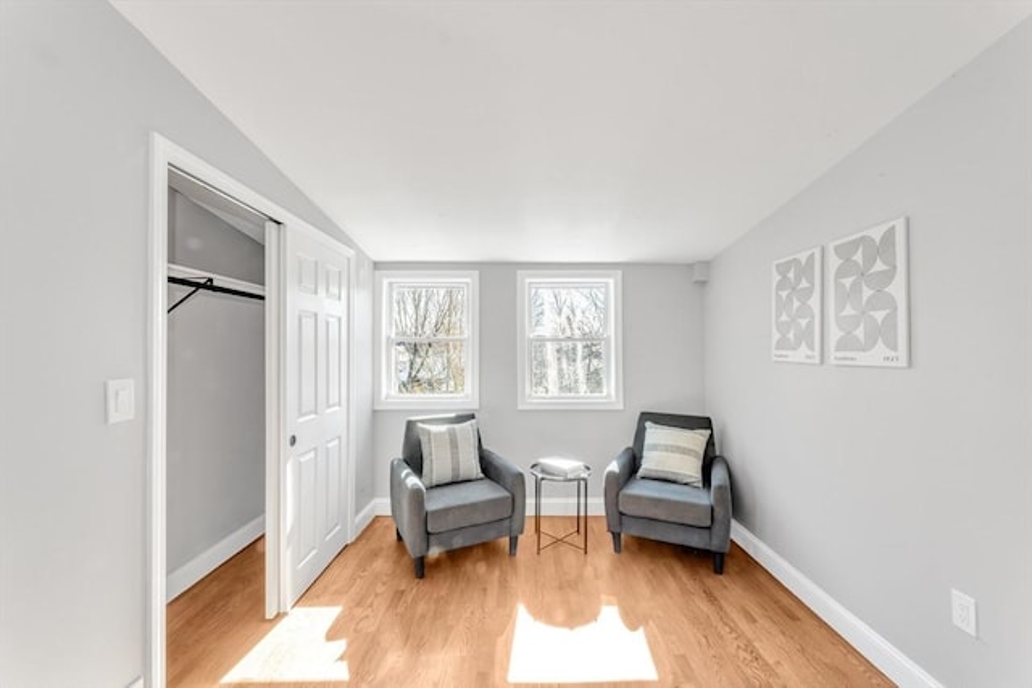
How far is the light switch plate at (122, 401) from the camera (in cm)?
136.7
